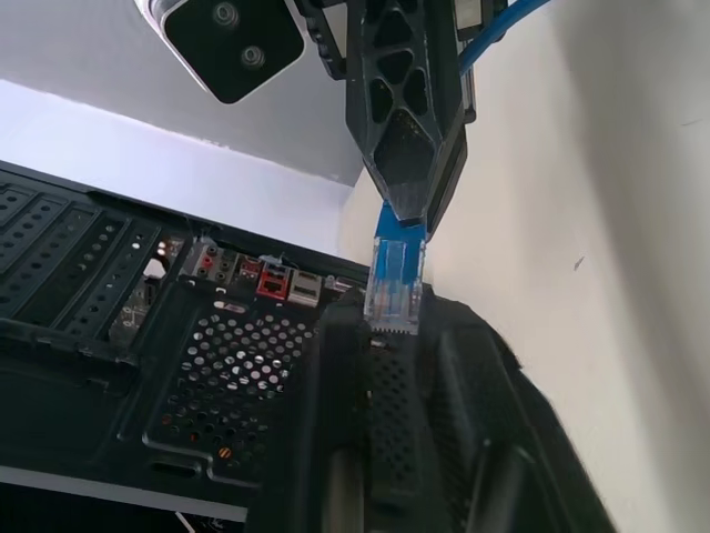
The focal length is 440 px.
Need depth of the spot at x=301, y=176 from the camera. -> Approximately 100.2 cm
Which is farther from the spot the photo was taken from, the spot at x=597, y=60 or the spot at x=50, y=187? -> The spot at x=50, y=187
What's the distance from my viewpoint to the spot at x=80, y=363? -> Approximately 20.9 cm
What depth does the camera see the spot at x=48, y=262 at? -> Approximately 24.7 cm
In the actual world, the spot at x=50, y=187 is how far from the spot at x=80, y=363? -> Approximately 15.0 cm
